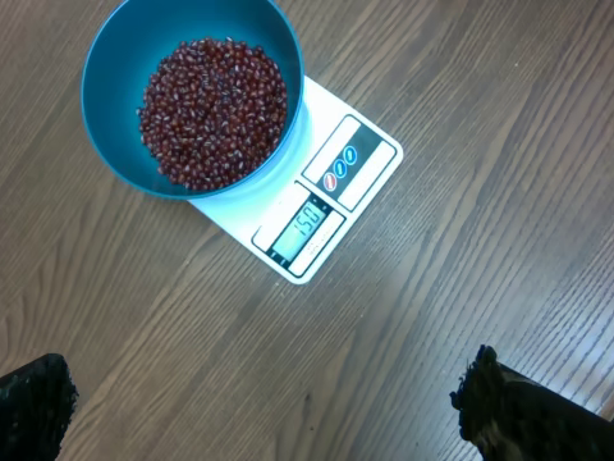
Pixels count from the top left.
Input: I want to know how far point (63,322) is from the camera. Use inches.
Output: Approximately 15.4 in
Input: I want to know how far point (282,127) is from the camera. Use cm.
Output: Approximately 33.7 cm
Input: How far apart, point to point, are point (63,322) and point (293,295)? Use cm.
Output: Approximately 23.1 cm
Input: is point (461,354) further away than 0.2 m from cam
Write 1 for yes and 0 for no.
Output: 1
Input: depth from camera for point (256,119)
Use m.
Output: Approximately 0.337 m
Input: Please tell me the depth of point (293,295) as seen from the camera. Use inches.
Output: Approximately 14.9 in
